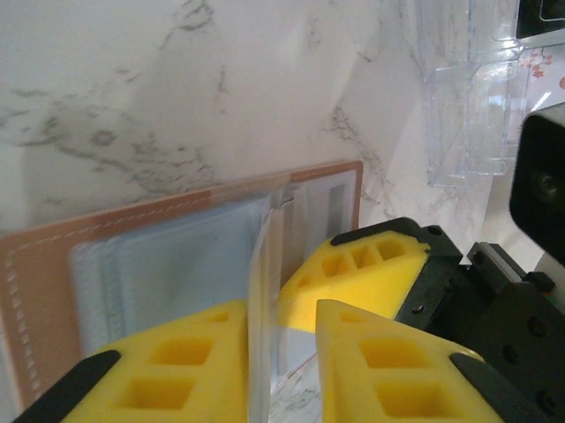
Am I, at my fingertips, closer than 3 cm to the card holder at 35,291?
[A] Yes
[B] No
B
